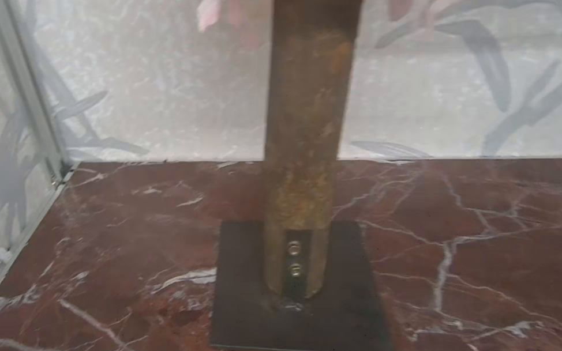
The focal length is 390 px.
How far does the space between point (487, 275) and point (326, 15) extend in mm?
281

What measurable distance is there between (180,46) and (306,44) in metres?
0.29

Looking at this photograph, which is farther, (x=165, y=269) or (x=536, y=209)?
(x=536, y=209)

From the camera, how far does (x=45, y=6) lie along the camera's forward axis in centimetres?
43.4

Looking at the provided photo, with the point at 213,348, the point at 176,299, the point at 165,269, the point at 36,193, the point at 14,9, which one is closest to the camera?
the point at 213,348

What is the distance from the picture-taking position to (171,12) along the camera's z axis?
45.5cm

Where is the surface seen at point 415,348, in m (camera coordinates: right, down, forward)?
(0.097, 0.125, 0.333)

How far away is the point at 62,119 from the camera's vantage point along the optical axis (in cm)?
51.5

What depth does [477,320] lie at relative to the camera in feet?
1.17

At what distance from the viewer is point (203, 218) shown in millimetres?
438

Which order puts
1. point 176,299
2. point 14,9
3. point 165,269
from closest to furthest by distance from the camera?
1. point 176,299
2. point 165,269
3. point 14,9

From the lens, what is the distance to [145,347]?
0.31m

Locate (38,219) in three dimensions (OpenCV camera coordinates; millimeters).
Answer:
(-303, 52, 430)

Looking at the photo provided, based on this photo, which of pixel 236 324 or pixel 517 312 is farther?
pixel 517 312

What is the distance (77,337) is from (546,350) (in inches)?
14.45

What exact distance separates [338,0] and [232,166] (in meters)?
0.32

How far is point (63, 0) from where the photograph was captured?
434mm

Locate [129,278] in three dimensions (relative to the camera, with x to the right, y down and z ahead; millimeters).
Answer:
(-152, 97, 365)

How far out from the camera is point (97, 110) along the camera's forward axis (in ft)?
1.68

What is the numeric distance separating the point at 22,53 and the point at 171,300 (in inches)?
14.27

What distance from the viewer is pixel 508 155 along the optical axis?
0.57 meters

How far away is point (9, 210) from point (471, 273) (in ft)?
1.72
